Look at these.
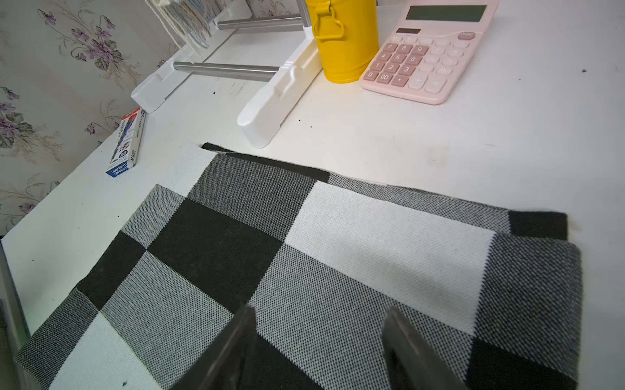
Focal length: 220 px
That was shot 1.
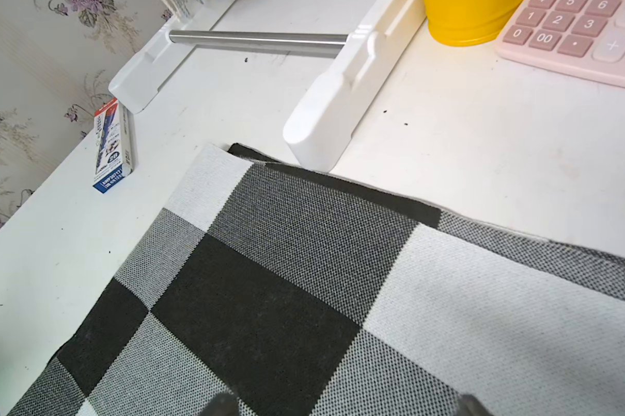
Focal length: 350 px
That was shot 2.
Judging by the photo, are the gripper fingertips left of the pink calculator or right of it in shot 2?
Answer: left
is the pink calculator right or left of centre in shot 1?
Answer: right
